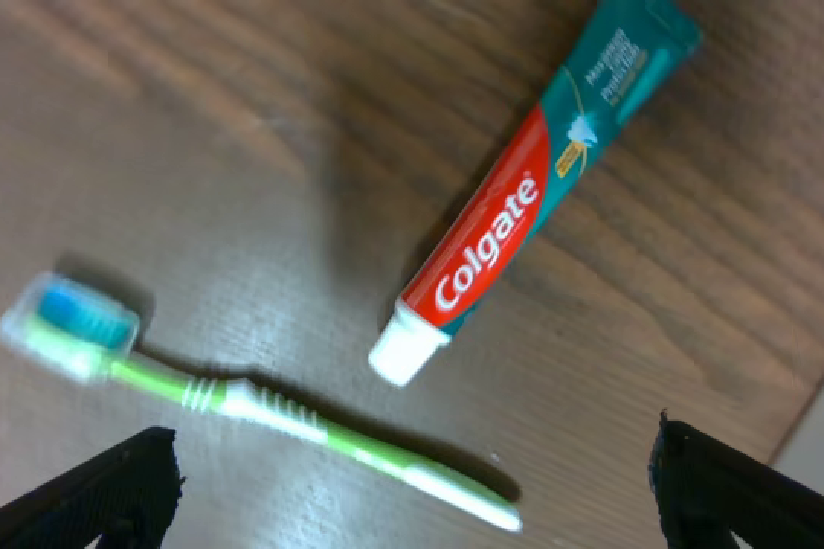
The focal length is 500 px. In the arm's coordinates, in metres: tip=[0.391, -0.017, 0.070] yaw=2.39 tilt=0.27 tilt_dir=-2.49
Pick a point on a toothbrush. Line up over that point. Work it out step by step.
Toothbrush: pixel (67, 325)
Spot straight below the gripper: (393, 344)
Gap right in the image: about -0.107 m
Gap up in the image: about 0.004 m
Image right, in the arm's axes = (cos(yaw), sin(yaw)) = (cos(2.39), sin(2.39)) = (-0.731, 0.683)
Image up, in the arm's axes = (-sin(yaw), cos(yaw)) = (-0.683, -0.731)
Move = gap right * image right + gap up * image up = -0.107 * (-0.731, 0.683) + 0.004 * (-0.683, -0.731) = (0.075, -0.076) m
Goal = tip + move = (0.391, -0.017) + (0.075, -0.076) = (0.466, -0.093) m
Length of the move = sqrt(0.075^2 + (-0.076)^2) = 0.107 m
Already lined up (within 0.02 m)? 0.107 >= 0.02, so no
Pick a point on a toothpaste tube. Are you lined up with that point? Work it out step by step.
Toothpaste tube: pixel (640, 37)
Spot straight below the gripper: (393, 344)
Gap right in the image: about 0.074 m
Gap up in the image: about 0.095 m
Image right, in the arm's axes = (cos(yaw), sin(yaw)) = (cos(2.39), sin(2.39)) = (-0.731, 0.683)
Image up, in the arm's axes = (-sin(yaw), cos(yaw)) = (-0.683, -0.731)
Move = gap right * image right + gap up * image up = 0.074 * (-0.731, 0.683) + 0.095 * (-0.683, -0.731) = (-0.119, -0.019) m
Goal = tip + move = (0.391, -0.017) + (-0.119, -0.019) = (0.272, -0.036) m
Length of the move = sqrt((-0.119)^2 + (-0.019)^2) = 0.121 m
Lined up (within 0.02 m)? 0.121 >= 0.02, so no
